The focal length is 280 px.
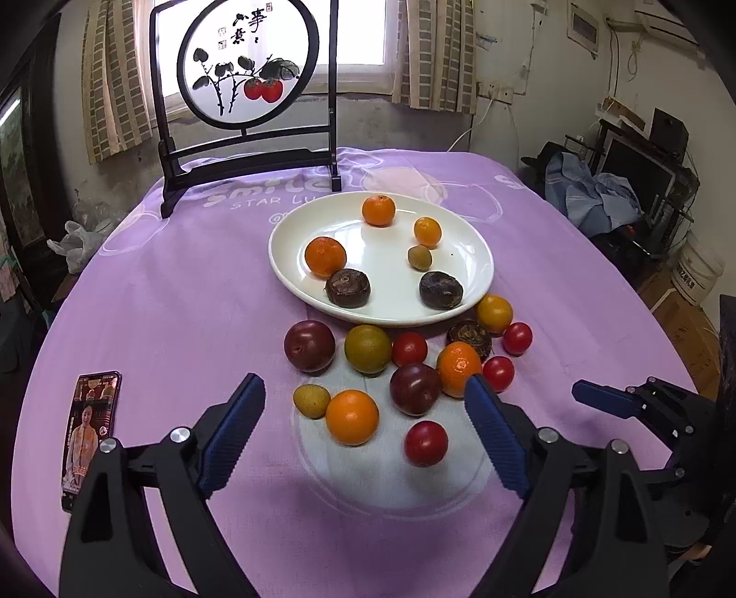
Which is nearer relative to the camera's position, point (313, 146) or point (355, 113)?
point (355, 113)

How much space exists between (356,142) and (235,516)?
1.229m

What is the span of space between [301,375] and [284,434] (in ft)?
0.176

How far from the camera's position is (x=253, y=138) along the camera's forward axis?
0.440 meters

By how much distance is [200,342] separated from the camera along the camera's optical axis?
0.241 meters

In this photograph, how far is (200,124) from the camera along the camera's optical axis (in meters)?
0.835

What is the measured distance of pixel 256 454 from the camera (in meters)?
0.176

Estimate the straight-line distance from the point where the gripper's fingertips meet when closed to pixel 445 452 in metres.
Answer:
0.095

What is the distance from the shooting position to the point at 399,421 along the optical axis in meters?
0.201

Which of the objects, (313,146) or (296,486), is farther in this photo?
(313,146)

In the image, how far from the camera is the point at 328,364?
23.5 cm

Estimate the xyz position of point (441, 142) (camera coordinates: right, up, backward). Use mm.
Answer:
(347, 713, -1080)

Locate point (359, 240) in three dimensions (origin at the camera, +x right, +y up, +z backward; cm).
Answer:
(-0.5, 7.9, -35.7)

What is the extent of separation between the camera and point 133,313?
25.7 centimetres

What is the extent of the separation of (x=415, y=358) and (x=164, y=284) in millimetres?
310

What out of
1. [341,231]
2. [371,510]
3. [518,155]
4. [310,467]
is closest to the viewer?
[371,510]

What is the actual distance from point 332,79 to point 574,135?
1459 mm

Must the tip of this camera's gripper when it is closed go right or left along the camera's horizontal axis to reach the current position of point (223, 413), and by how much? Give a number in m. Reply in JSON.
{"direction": "left", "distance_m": 0.048}

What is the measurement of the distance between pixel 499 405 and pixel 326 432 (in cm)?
14.3

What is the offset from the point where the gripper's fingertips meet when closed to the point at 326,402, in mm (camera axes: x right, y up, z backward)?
(-27, -37, -63)

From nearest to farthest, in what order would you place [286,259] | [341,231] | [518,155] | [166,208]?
[286,259] < [341,231] < [166,208] < [518,155]

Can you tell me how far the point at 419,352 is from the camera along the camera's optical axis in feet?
0.732

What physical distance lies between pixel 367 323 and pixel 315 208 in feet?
0.707

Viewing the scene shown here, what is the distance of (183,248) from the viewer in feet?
1.128

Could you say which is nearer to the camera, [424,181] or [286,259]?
[286,259]

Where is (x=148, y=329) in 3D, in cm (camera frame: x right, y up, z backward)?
(-23.7, -2.9, -24.5)

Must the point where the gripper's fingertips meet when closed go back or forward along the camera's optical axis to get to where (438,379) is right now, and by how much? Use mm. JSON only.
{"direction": "forward", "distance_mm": 65}
